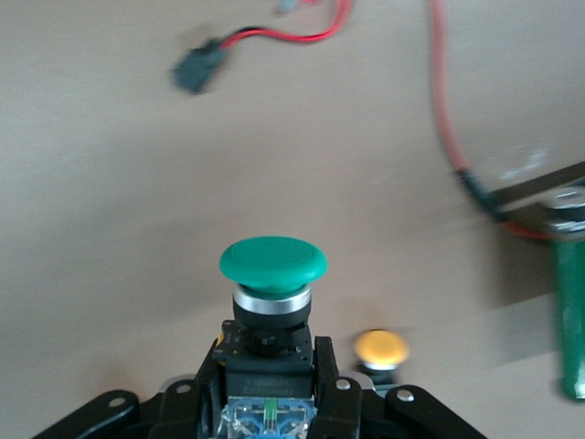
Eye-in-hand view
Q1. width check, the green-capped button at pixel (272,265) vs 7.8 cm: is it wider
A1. no

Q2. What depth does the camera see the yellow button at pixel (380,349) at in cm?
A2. about 30.5 cm

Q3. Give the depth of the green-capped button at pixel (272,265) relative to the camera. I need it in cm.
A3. about 11.7 cm

